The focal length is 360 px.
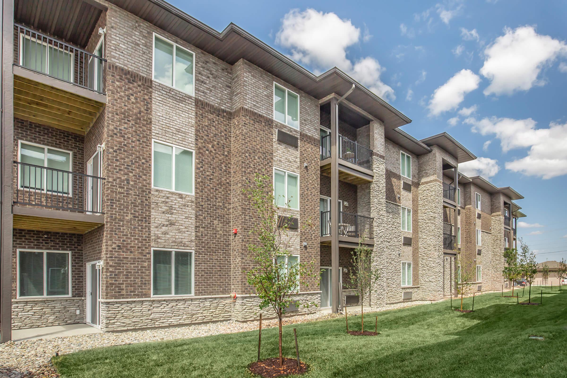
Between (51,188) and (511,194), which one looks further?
(511,194)

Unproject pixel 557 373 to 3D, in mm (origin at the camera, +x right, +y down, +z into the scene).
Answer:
(4707, 3180, 6258)

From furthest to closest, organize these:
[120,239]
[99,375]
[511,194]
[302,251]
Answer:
[511,194], [302,251], [120,239], [99,375]

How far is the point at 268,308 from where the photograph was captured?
43.9ft

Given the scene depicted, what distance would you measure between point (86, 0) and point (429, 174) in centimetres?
2137

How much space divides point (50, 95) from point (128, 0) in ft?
12.1

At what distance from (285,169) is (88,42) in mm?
8420

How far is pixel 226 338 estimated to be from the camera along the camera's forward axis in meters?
9.46

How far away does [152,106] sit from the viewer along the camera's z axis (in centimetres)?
1176

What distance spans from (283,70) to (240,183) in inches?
201

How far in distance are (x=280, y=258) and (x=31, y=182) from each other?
28.7ft

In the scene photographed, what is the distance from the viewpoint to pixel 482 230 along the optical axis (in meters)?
34.1

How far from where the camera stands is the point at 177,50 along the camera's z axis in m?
12.7

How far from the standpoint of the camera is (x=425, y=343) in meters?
9.08

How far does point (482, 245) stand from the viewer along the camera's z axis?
33844mm

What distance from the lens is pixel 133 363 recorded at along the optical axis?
7.16m

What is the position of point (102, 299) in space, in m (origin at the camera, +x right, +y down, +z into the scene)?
(-5.01, 3.08, 10.09)

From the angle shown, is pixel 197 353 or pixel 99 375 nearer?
pixel 99 375

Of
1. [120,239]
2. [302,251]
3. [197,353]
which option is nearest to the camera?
[197,353]

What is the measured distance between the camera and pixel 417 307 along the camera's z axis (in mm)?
17219

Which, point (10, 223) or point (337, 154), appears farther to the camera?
point (337, 154)

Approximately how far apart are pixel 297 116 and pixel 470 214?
22.8 metres

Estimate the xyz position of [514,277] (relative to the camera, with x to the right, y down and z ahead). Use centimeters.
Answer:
(1410, 540, 2222)
